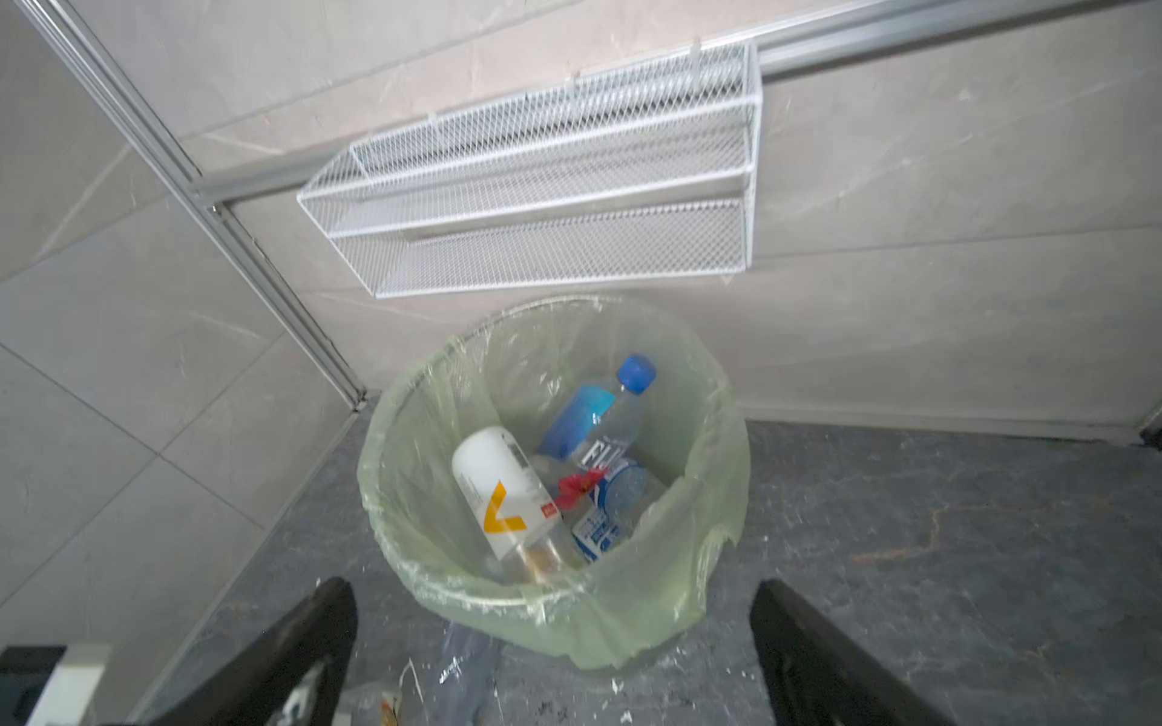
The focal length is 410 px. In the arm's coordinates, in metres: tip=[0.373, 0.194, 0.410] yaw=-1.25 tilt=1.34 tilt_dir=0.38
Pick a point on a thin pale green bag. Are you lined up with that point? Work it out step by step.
Thin pale green bag: pixel (704, 504)
Going straight down, the gripper lands: below the picture
Gap right in the picture ≈ 0.055 m
Gap up in the picture ≈ 0.080 m
Picture right, in the arm's axes = (cos(yaw), sin(yaw)) = (cos(-1.25), sin(-1.25)) = (0.315, -0.949)
Picture up, in the arm's axes = (-sin(yaw), cos(yaw)) = (0.949, 0.315)
Move = gap right × picture right + gap up × picture up = 0.055 × (0.315, -0.949) + 0.080 × (0.949, 0.315) = (0.093, -0.027) m
Goal = tip + move = (0.373, 0.194) + (0.093, -0.027) = (0.466, 0.167) m
Length of the move = √(0.093² + (-0.027)²) = 0.097 m
Lined up (within 0.02 m)? 0.097 ≥ 0.02, so no
